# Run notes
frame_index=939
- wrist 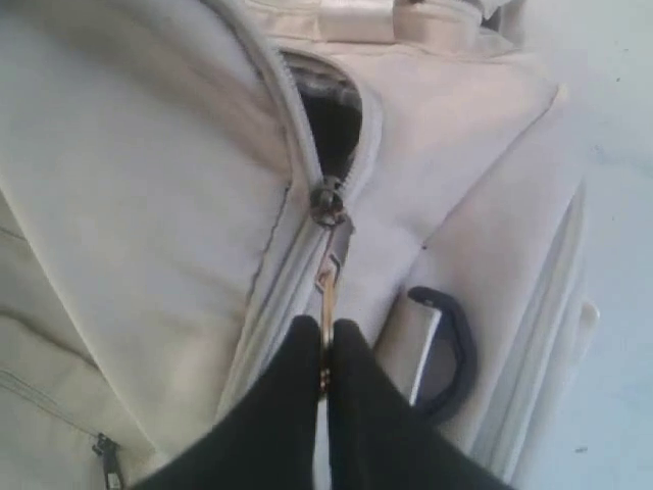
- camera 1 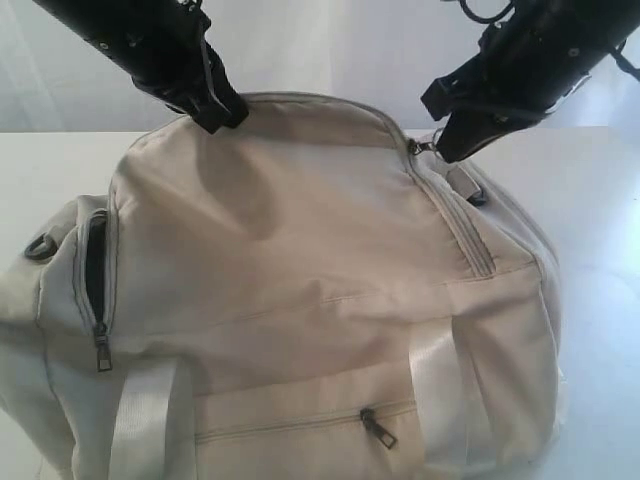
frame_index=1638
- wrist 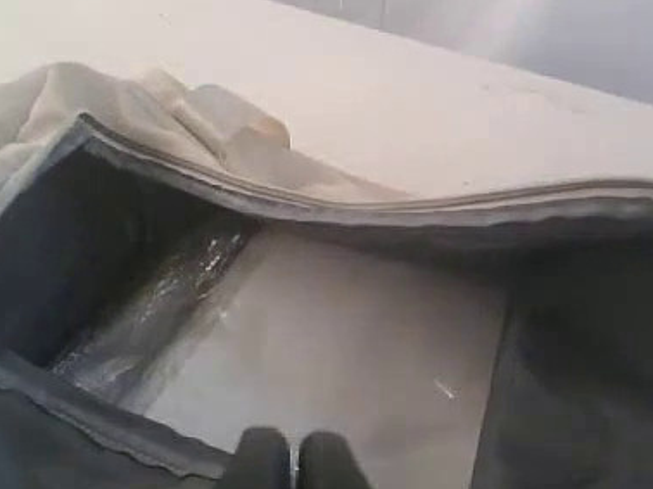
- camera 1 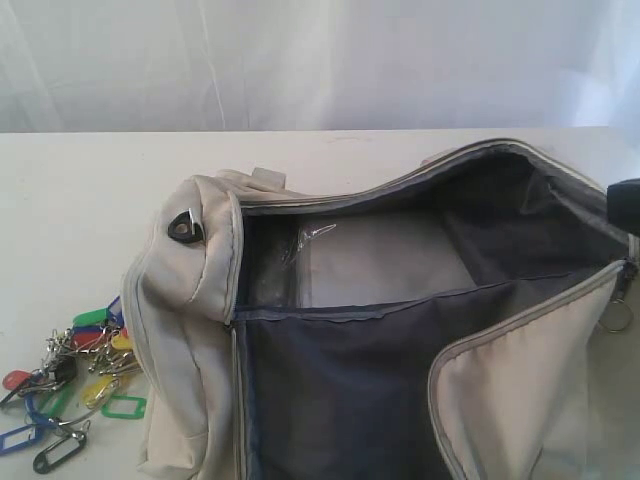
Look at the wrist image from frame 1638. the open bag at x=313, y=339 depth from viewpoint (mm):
470
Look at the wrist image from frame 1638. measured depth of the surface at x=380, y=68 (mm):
746
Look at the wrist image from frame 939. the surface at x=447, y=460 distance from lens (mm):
67
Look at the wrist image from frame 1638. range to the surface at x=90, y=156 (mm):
450
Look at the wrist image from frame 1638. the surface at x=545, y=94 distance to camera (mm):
719
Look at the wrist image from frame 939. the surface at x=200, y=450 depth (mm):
67
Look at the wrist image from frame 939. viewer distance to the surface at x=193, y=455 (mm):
65
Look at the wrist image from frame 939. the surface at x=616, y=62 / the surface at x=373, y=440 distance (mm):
351
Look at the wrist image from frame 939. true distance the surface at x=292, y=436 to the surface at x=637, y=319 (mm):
317
